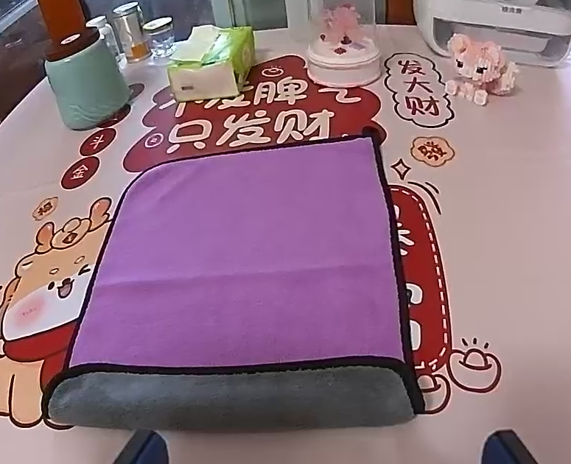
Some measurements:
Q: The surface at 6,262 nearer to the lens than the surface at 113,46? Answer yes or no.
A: Yes
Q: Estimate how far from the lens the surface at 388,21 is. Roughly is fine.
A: About 812 mm
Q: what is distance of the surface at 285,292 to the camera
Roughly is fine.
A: About 376 mm
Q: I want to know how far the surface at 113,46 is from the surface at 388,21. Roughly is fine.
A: About 534 mm
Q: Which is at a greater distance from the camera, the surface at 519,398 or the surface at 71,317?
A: The surface at 71,317
